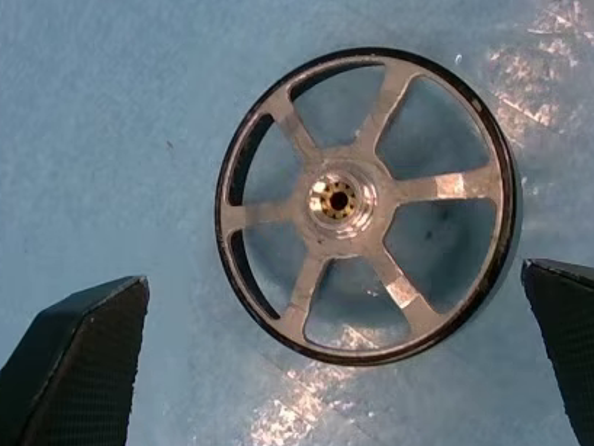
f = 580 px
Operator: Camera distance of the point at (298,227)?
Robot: 155 millimeters
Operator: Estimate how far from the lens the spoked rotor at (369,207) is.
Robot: 149 millimeters
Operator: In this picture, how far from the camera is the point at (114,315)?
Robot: 86 millimeters
